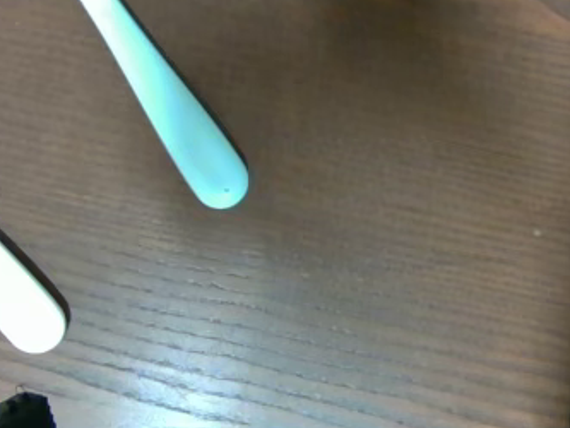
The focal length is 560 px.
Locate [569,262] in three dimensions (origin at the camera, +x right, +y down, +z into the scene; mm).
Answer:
(122, 21, 232)

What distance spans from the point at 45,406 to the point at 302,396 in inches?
5.72

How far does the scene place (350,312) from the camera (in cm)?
22.7

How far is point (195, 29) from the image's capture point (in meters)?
0.224

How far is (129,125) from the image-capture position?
22.3 centimetres

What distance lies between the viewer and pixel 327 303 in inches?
8.94

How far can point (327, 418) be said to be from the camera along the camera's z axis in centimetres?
22.7

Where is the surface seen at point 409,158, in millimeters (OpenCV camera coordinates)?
(52, -23, 228)

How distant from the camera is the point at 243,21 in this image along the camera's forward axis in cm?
22.5

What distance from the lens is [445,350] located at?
229 mm

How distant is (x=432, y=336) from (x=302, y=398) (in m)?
0.060

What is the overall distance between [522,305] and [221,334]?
0.127 meters

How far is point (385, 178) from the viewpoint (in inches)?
8.97

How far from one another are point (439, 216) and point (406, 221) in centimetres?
1.4

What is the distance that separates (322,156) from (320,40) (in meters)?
0.047

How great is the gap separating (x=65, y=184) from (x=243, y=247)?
0.243 ft

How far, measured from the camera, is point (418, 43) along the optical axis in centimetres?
22.8

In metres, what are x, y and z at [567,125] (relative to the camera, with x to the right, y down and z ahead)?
(0.120, -0.037, 0.232)
